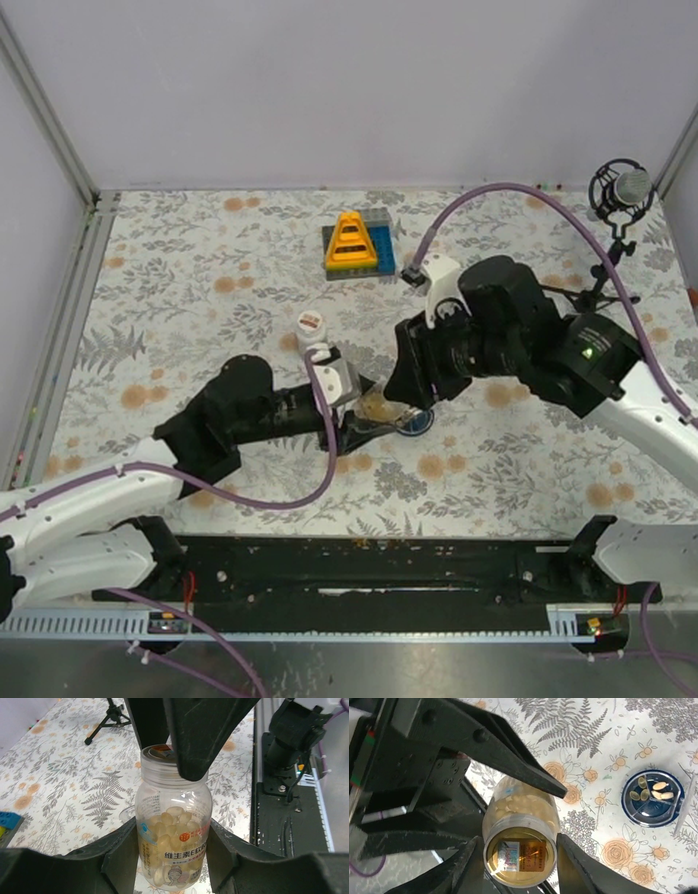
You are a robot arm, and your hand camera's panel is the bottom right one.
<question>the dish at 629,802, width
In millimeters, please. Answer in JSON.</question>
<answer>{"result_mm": 73}</answer>
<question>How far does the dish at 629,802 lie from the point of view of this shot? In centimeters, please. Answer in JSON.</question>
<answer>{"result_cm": 36.0}</answer>
